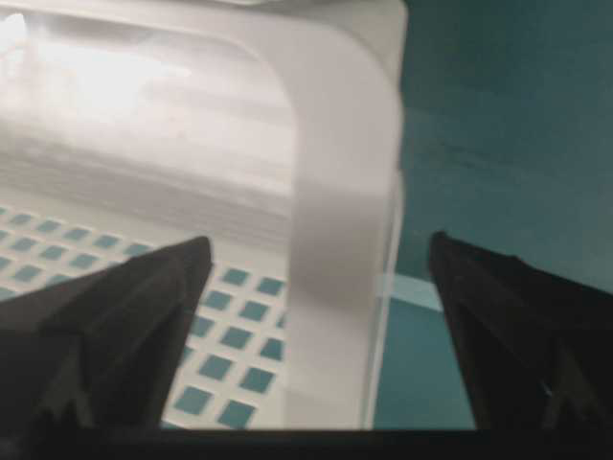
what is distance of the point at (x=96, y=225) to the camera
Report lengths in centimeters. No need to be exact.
The point at (x=96, y=225) sits about 26 centimeters away.
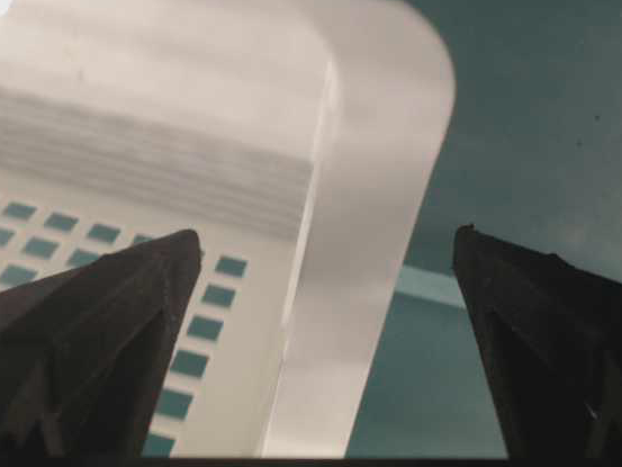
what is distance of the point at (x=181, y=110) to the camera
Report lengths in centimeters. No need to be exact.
The point at (x=181, y=110) sits about 25 centimeters away.
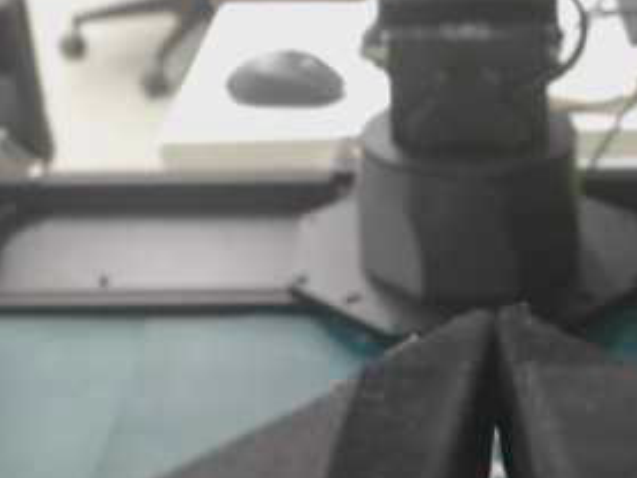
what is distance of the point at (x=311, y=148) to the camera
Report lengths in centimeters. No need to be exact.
The point at (x=311, y=148) sits about 117 centimeters away.
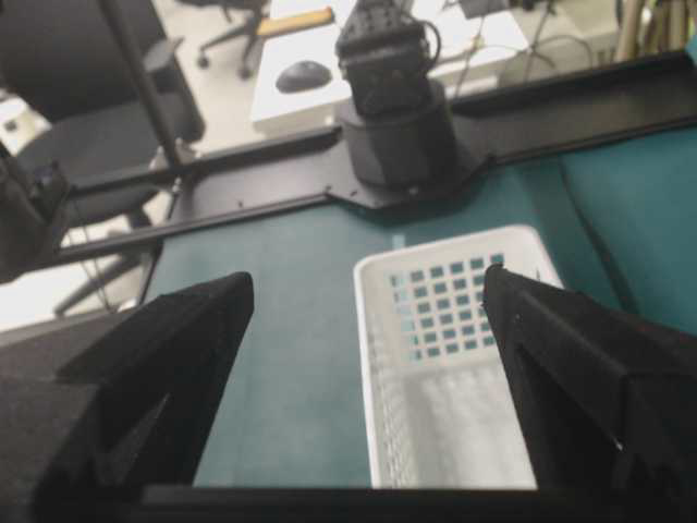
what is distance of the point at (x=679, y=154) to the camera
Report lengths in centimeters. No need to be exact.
The point at (x=679, y=154) sits about 73 centimeters away.
